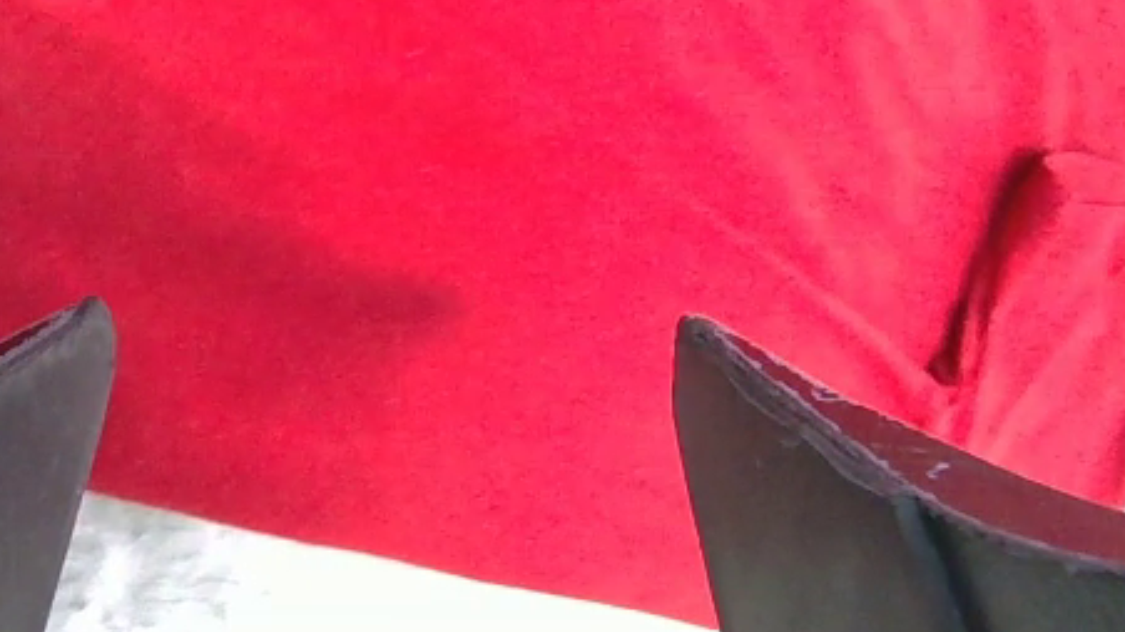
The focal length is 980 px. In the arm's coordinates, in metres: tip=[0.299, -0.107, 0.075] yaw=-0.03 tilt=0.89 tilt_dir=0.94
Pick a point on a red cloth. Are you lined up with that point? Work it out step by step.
Red cloth: at (421, 11)
Spot straight below the gripper: (228, 257)
Error right in the image ≈ 0.045 m
Error up in the image ≈ 0.049 m
Image right, in the arm's axes = (cos(yaw), sin(yaw)) = (cos(-0.03), sin(-0.03)) = (1.000, -0.030)
Image up, in the arm's axes = (-sin(yaw), cos(yaw)) = (0.030, 1.000)
Move = error right × image right + error up × image up = 0.045 × (1.000, -0.030) + 0.049 × (0.030, 1.000) = (0.046, 0.048) m
Target = tip + move = (0.299, -0.107) + (0.046, 0.048) = (0.345, -0.059) m
Distance to move = √(0.046² + 0.048²) = 0.066 m
Lined up (within 0.02 m)? 0.066 ≥ 0.02, so no
